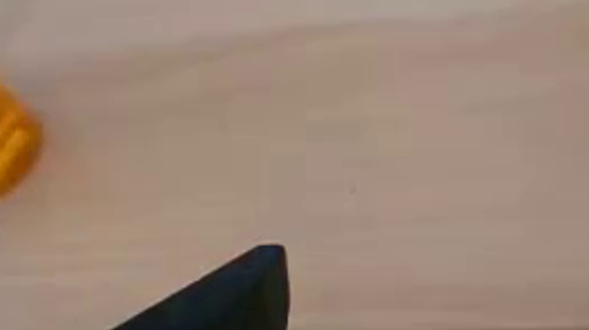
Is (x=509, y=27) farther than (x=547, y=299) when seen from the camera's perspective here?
Yes

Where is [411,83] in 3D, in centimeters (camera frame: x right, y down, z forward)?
(3.8, -2.6, 22.9)

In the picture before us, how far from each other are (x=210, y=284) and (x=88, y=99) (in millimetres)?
187

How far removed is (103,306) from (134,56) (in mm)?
92

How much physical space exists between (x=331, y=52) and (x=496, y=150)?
6.8 cm

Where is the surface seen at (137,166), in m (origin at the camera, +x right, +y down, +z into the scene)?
(-0.049, 0.000, 0.245)

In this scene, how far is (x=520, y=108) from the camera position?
21.2 centimetres

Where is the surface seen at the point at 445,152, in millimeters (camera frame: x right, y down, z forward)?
(45, -4, 213)

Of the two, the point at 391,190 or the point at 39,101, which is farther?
the point at 39,101

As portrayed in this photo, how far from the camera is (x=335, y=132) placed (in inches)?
9.00

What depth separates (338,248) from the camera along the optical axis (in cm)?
20.9

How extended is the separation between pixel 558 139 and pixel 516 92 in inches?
0.84

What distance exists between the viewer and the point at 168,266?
0.223 m

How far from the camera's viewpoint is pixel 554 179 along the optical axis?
0.198 m

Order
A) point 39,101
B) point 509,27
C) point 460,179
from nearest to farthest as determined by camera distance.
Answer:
point 460,179 < point 509,27 < point 39,101

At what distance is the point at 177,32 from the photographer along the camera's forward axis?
270 mm

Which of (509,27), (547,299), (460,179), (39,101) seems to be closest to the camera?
(547,299)

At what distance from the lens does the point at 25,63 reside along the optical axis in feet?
0.931

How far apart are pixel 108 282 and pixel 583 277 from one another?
138mm

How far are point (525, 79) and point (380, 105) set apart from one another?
46 millimetres

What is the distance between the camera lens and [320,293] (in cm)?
20.4

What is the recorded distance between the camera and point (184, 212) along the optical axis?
23.1 cm
